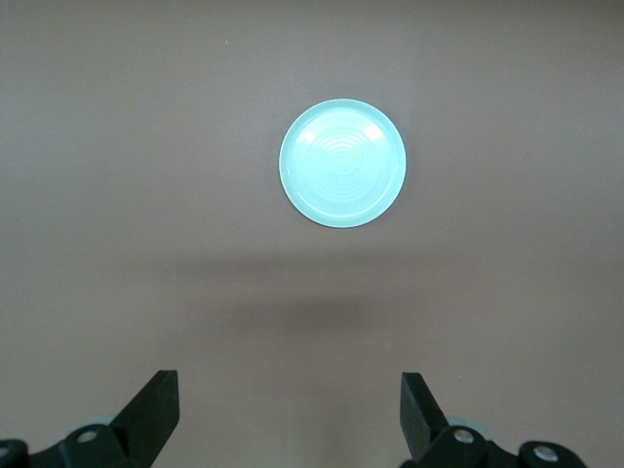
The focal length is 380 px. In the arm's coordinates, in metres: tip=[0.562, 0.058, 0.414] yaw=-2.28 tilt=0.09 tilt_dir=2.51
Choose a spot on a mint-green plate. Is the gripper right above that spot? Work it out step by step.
Mint-green plate: pixel (343, 150)
Where the gripper would land: (306, 229)
Offset right in the image ≈ 0.058 m
Offset up in the image ≈ 0.117 m
Image right, in the arm's axes = (cos(yaw), sin(yaw)) = (cos(-2.28), sin(-2.28)) = (-0.651, -0.759)
Image up, in the arm's axes = (-sin(yaw), cos(yaw)) = (0.759, -0.651)
Move = offset right · image right + offset up · image up = 0.058 · (-0.651, -0.759) + 0.117 · (0.759, -0.651) = (0.051, -0.120) m
New position = tip + move = (0.562, 0.058) + (0.051, -0.120) = (0.613, -0.062) m
Distance to move = √(0.051² + (-0.120)²) = 0.130 m
Lined up (within 0.02 m)? 0.130 ≥ 0.02, so no
